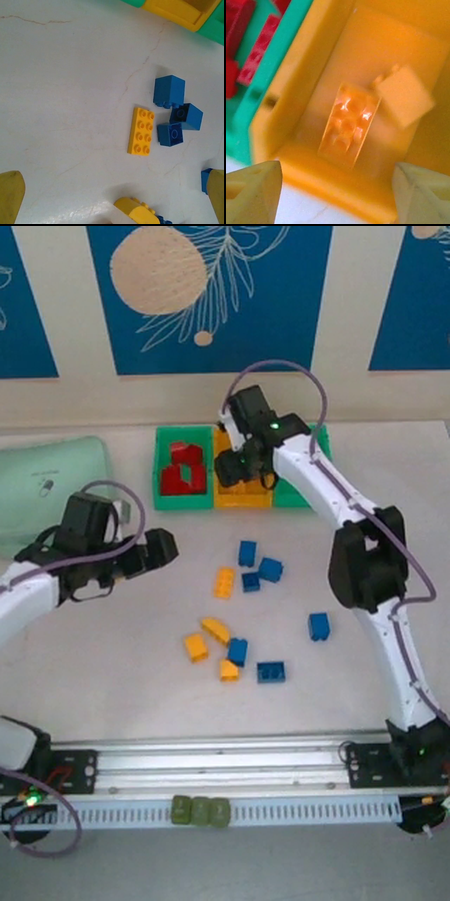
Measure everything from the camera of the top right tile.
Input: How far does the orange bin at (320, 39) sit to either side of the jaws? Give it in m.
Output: Just about 0.011 metres to the left.
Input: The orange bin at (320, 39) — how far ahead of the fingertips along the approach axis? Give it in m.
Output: Still 0.063 metres.
